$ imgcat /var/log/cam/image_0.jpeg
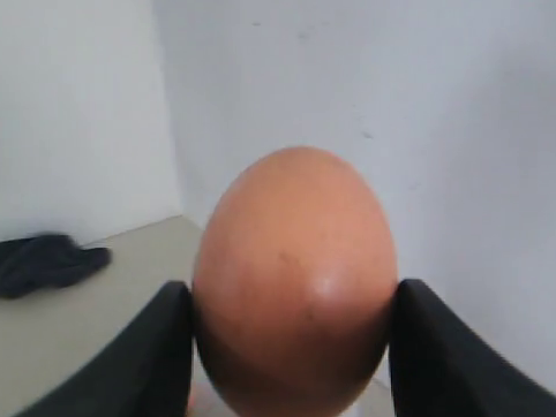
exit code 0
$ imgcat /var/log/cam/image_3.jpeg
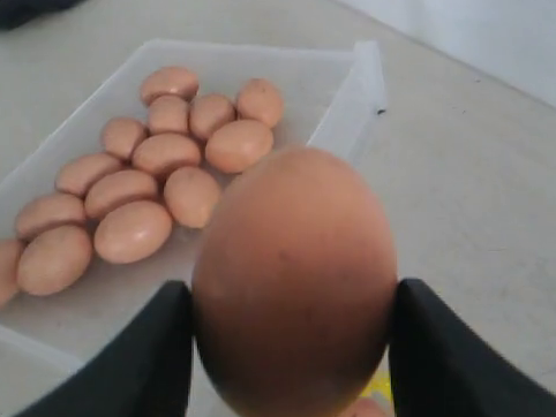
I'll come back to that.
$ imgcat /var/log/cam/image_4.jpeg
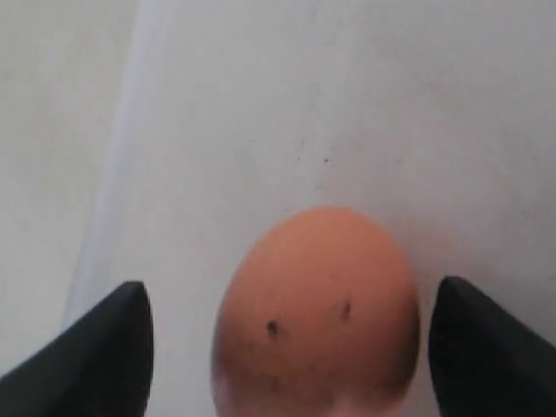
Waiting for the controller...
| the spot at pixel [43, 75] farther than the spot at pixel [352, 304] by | 0.15 meters |
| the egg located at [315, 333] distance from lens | 0.10 meters |
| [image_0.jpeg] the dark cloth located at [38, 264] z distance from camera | 0.91 meters |
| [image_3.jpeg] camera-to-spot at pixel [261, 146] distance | 0.45 meters |
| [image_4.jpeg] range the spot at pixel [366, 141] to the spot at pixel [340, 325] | 0.06 meters |
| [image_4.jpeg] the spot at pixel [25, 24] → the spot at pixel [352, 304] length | 0.23 meters |
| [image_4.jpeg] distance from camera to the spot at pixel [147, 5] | 0.21 meters |
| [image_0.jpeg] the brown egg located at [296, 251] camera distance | 0.10 meters |
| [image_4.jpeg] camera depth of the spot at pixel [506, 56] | 0.13 meters |
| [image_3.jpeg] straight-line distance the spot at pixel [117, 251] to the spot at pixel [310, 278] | 0.33 meters |
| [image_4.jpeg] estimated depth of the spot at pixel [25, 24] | 0.27 meters |
